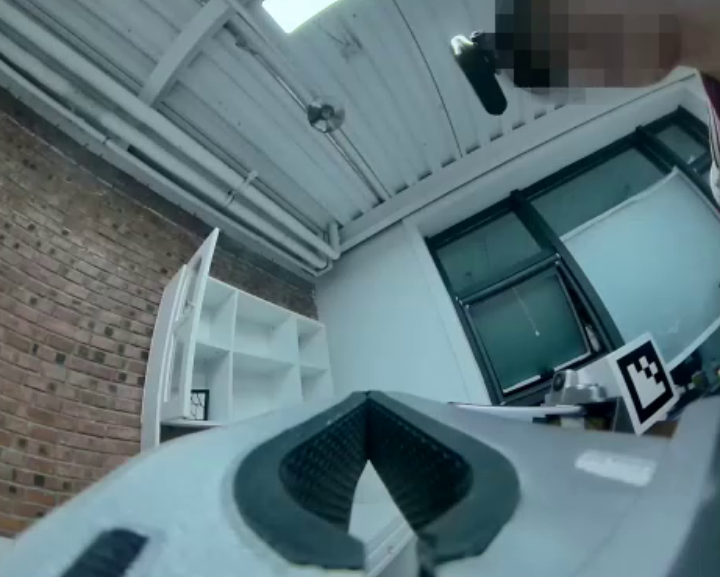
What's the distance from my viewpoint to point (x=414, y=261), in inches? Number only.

73.7

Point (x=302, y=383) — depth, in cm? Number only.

149.2

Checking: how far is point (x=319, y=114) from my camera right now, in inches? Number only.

40.7

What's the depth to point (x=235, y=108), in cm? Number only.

118.6

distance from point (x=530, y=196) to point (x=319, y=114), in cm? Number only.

192.2

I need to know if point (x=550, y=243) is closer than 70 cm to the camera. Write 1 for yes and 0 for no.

0

